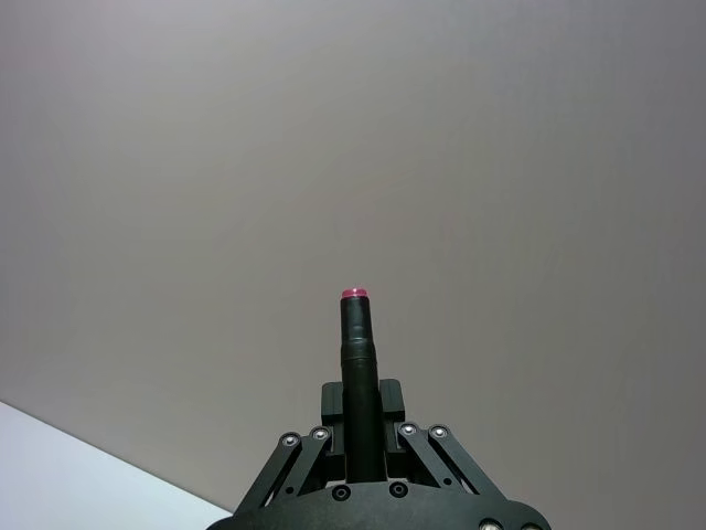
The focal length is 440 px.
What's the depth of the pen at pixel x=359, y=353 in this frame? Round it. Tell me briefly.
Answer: Looks like 16 cm.
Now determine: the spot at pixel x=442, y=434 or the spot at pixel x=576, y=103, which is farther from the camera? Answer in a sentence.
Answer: It's the spot at pixel x=576, y=103.
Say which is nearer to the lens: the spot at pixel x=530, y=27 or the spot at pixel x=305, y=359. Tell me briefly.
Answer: The spot at pixel x=530, y=27, by the look of it.
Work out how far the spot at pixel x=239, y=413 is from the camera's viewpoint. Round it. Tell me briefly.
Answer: 45 cm.
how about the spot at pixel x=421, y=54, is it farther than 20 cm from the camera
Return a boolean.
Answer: True
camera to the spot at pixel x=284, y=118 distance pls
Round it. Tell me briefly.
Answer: 41 cm.
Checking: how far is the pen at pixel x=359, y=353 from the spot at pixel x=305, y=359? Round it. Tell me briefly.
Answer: Around 27 cm.
